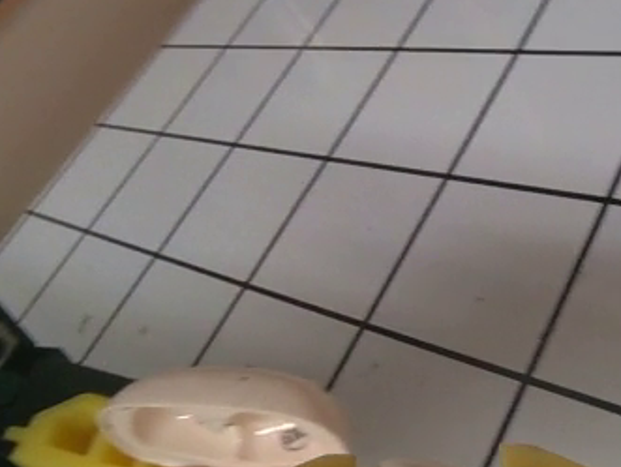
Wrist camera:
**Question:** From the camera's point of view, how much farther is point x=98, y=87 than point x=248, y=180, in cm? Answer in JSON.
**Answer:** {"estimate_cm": 25.4}

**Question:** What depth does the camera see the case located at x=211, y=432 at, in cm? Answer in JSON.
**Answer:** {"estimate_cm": 15.5}

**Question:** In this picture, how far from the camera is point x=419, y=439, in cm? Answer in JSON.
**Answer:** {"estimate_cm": 33.7}

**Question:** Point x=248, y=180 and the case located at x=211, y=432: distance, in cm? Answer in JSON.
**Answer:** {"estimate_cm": 38.2}

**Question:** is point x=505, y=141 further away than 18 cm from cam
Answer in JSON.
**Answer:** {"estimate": true}

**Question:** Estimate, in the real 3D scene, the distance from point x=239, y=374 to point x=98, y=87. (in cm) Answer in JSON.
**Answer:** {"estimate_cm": 68.7}

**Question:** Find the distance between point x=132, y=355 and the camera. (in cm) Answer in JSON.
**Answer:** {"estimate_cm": 48.7}

